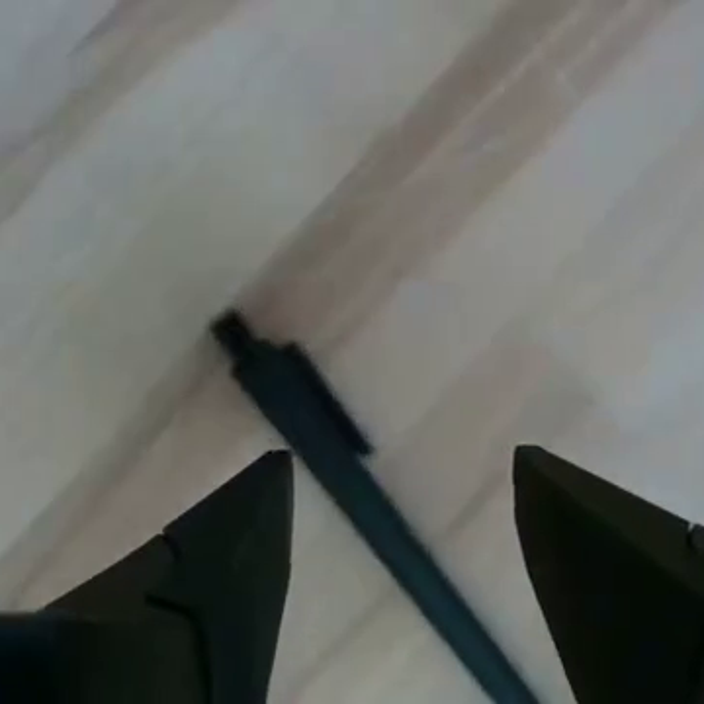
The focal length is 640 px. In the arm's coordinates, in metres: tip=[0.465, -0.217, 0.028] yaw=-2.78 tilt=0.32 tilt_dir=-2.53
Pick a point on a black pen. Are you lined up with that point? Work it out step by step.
Black pen: at (319, 435)
Spot straight below the gripper: (355, 423)
Error right in the image ≈ -0.008 m
Error up in the image ≈ -0.001 m
Image right, in the arm's axes = (cos(yaw), sin(yaw)) = (cos(-2.78), sin(-2.78)) = (-0.935, -0.354)
Image up, in the arm's axes = (-sin(yaw), cos(yaw)) = (0.354, -0.935)
Move = error right × image right + error up × image up = -0.008 × (-0.935, -0.354) + (-0.001) × (0.354, -0.935) = (0.007, 0.004) m
Goal = tip + move = (0.465, -0.217) + (0.007, 0.004) = (0.472, -0.213) m
Distance to move = √(0.007² + 0.004²) = 0.008 m
Lined up (within 0.02 m)? 0.008 < 0.02, so yes
